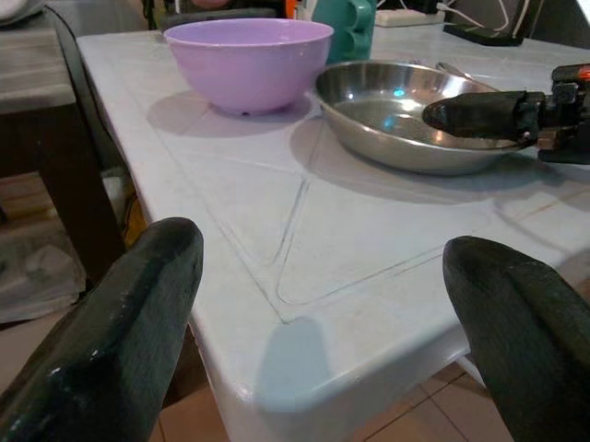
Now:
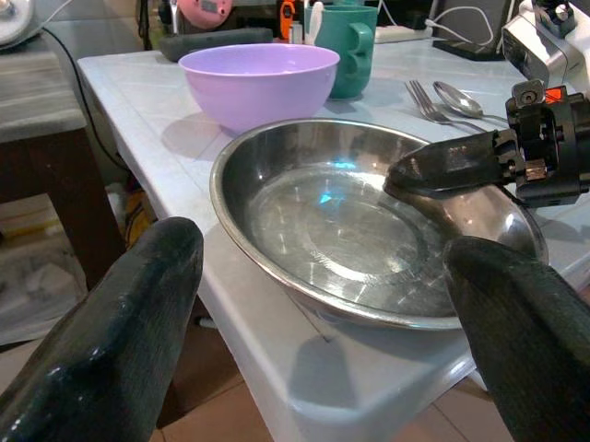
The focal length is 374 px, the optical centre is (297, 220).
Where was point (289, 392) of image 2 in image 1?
[238, 379]
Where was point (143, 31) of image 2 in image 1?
[147, 11]
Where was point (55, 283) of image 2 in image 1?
[54, 264]
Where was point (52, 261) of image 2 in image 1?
[51, 242]
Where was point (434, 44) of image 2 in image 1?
[446, 29]
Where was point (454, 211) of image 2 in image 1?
moved
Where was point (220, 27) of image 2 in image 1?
[223, 6]
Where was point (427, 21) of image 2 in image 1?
[439, 5]
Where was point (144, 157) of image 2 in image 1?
[126, 132]
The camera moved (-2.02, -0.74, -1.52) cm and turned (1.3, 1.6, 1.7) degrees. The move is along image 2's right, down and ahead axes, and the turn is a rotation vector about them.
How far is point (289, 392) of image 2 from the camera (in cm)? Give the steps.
In image 1: (238, 379)
Lens distortion: small
Without the rotation = (238, 379) rotated by (-1.3, -1.6, -1.7) degrees = (232, 392)
Shift in x = 232 - 289 = -57 px
Pixels from centre = 232 - 297 = -65 px
Depth = (focal length * move right - pixels from centre * move ahead) / shift = (374 * (-2.02) - (-65) * (-1.52)) / (-57) = (-755.48 - 98.8) / (-57) = -854.28 / (-57) = 15.0 cm
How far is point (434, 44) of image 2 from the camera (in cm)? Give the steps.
In image 1: (446, 29)
Lens distortion: small
Without the rotation = (446, 29) rotated by (-1.3, -1.6, -1.7) degrees = (427, 37)
Shift in x = 427 - 434 = -7 px, too small to triangulate
Estimated depth: about 77.6 cm
